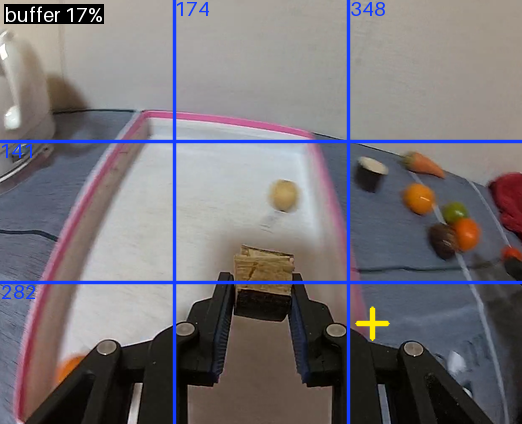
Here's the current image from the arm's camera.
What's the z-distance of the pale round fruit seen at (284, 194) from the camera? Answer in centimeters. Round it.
21
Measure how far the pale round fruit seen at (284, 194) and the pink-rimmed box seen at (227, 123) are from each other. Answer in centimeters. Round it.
11
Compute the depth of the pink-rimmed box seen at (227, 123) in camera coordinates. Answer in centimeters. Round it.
27
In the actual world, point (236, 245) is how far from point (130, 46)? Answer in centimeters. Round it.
27
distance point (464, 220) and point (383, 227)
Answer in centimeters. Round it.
12
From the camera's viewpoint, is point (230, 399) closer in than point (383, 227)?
yes
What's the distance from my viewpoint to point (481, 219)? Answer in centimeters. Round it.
31
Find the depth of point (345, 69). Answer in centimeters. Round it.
27
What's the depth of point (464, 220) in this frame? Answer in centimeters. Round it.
24
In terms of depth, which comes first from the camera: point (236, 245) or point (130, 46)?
point (236, 245)
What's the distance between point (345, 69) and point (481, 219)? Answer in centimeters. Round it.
32
